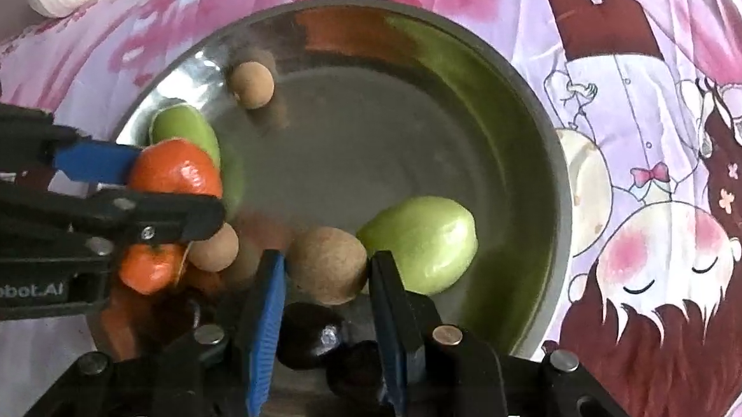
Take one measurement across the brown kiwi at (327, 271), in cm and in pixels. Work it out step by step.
Real size ≈ 2.6 cm
Edges: (327, 226), (327, 305)
Size in pixels = 305 - 226 = 79 px
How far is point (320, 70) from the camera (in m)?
0.229
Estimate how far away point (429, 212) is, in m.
0.144
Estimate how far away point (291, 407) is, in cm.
14.8
